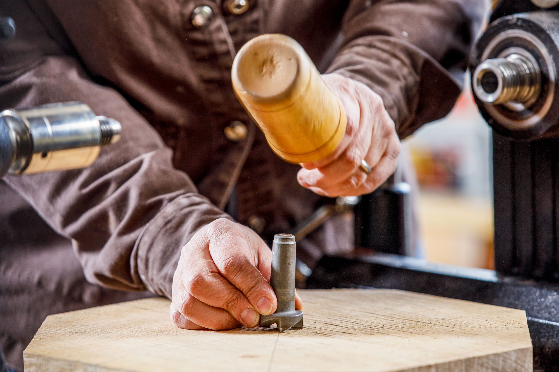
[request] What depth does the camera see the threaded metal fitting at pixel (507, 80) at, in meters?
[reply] 0.703 meters
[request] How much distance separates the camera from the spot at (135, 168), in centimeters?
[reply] 75.1 centimeters
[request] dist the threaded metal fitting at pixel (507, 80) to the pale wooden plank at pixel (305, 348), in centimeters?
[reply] 27.6 centimeters
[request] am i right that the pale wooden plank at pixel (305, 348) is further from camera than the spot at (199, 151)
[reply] Nope
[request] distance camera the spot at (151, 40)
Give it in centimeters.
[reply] 81.6 centimeters
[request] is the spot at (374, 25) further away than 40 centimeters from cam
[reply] Yep
